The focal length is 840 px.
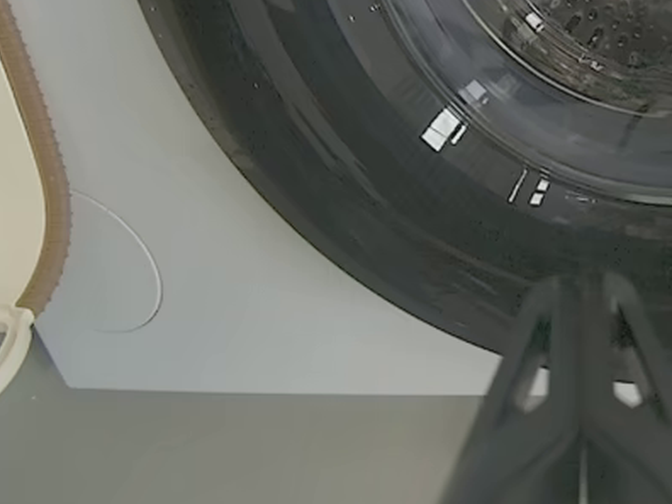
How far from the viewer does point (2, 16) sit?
433 millimetres

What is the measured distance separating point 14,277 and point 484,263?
0.220m

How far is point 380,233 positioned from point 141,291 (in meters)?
0.201

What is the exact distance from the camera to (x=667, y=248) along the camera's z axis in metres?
0.360

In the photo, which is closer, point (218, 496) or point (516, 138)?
point (516, 138)

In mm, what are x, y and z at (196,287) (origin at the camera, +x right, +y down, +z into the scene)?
(-77, 19, 533)

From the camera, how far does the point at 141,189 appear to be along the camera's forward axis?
0.503 m

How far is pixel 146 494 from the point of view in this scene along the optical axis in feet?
2.407

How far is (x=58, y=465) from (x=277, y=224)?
27.3cm

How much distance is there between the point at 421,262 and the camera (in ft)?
1.320

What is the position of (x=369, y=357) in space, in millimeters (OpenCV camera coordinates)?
(21, 62, 514)

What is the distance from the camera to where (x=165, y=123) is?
0.469 meters

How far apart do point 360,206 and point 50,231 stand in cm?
15.7

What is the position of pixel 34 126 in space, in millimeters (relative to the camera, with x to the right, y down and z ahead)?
(-140, -63, 455)

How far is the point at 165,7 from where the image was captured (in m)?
0.379

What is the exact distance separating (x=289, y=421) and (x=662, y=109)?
25.07 inches

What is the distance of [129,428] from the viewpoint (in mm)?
714

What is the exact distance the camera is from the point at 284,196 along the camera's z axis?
40.7cm

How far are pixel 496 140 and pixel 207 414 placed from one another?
19.01 inches
